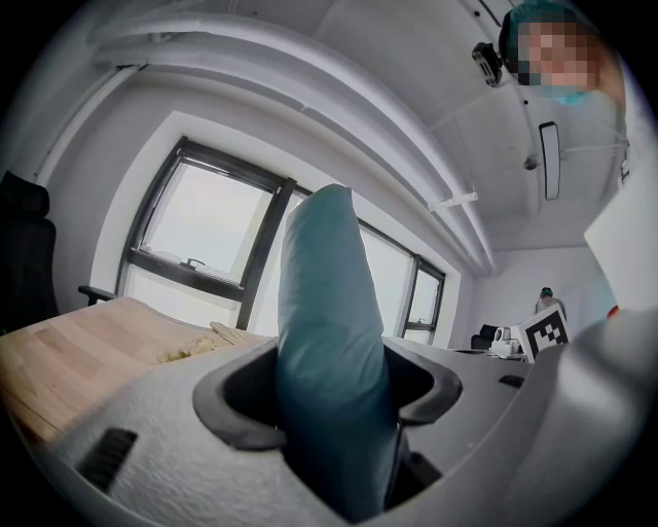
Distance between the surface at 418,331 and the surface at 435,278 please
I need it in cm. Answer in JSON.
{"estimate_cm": 86.0}
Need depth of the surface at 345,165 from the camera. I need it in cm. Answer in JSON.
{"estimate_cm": 100.3}
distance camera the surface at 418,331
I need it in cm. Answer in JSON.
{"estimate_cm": 197.4}
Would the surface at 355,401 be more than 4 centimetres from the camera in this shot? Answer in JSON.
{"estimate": true}
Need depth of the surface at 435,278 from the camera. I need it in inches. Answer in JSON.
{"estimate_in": 84.4}
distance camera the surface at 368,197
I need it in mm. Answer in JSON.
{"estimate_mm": 1092}
